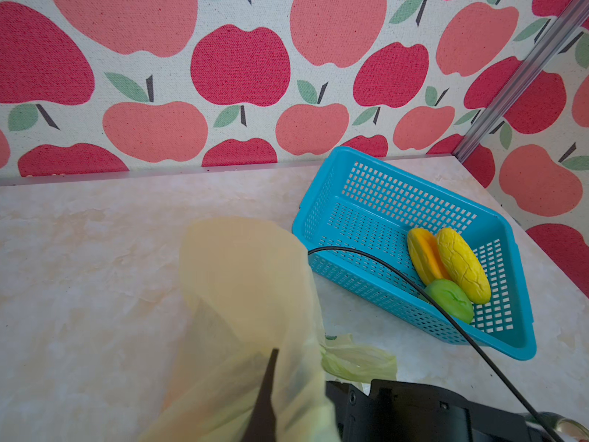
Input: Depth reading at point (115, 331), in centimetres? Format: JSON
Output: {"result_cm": 33.7}
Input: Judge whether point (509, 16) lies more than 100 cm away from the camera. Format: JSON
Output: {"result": false}
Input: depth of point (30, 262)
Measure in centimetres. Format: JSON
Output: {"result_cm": 36.4}
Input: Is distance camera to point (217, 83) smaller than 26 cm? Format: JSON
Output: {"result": false}
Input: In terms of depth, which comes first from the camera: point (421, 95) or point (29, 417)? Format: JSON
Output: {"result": "point (29, 417)"}
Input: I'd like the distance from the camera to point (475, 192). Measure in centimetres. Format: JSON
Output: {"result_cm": 69.5}
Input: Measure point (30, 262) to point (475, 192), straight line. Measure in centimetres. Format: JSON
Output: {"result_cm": 96.8}
